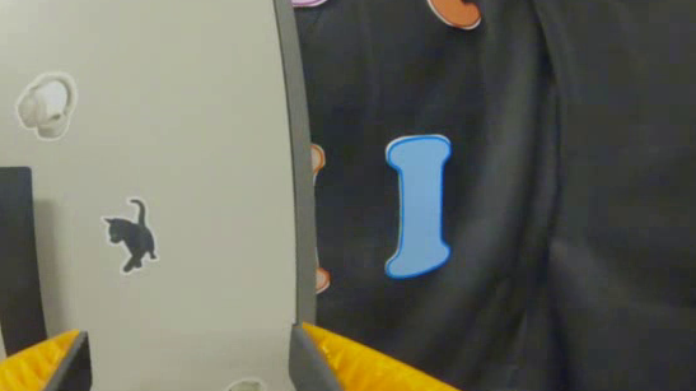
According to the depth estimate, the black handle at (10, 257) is 20.8 centimeters from the camera.
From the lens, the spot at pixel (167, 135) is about 28.7 centimeters away.
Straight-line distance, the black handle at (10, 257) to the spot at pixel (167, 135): 16.1 centimeters.
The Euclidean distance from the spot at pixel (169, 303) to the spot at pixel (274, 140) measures 17.2 centimeters.
